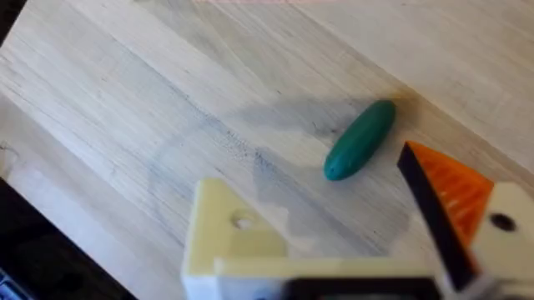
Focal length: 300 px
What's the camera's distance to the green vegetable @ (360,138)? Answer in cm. 27.3 cm
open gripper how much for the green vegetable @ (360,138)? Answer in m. 0.033 m
